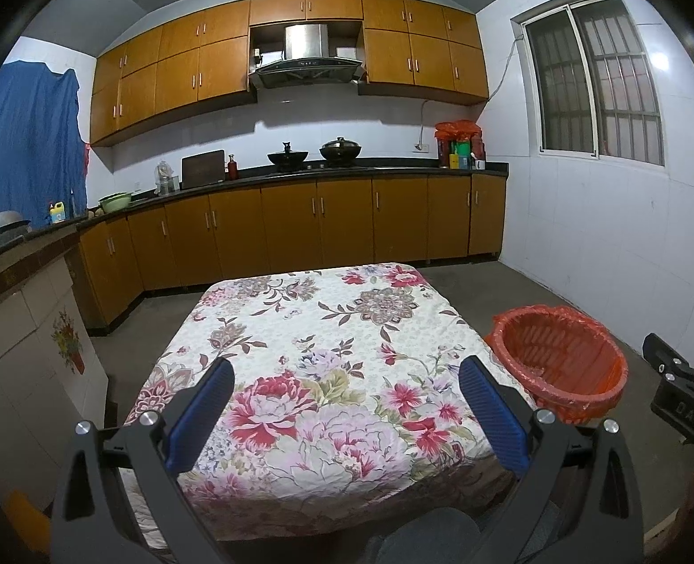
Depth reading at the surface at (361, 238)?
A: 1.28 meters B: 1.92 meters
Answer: B
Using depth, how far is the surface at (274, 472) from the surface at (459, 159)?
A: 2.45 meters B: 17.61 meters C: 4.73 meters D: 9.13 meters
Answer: A
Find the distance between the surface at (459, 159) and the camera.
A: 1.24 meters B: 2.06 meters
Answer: B
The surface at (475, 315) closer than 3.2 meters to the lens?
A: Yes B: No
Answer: A
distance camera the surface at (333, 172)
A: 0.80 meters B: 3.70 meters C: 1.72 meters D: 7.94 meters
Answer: C
